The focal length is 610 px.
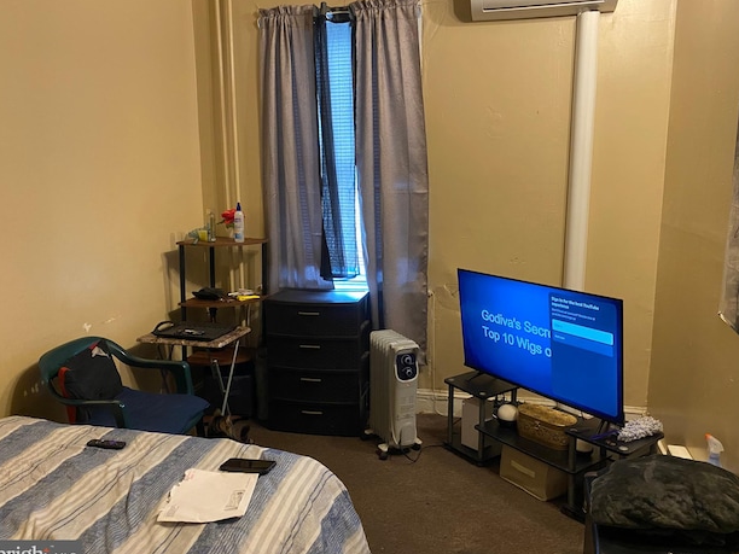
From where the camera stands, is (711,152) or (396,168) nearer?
(711,152)

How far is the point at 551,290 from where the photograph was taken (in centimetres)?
280

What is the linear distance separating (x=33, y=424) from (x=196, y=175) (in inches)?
79.5

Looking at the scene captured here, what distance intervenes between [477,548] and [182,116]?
2.90 metres

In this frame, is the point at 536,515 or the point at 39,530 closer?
the point at 39,530

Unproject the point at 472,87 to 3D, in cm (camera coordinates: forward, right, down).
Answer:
(350, 59, -108)

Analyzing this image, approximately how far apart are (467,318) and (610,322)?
876mm

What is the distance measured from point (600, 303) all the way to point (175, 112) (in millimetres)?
2635

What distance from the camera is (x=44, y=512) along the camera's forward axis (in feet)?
5.65

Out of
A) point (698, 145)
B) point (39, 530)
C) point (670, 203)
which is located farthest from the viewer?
point (670, 203)

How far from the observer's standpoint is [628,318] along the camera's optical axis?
3459 mm

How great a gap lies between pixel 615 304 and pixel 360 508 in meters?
1.45

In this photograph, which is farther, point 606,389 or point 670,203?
point 670,203

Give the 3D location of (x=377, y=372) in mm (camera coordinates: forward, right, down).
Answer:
(3410, 44, 531)

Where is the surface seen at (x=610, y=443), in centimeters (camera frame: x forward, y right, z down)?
(256, 101, 70)

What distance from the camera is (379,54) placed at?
11.5 ft

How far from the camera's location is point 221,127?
3866 mm

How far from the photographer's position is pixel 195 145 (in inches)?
154

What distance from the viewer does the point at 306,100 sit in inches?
145

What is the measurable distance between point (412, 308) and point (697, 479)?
6.59ft

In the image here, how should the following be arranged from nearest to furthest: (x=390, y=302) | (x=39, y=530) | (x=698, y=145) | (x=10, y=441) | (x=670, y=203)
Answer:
(x=39, y=530) → (x=10, y=441) → (x=698, y=145) → (x=670, y=203) → (x=390, y=302)

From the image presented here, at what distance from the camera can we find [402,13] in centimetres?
346

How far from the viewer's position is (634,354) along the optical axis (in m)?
3.49
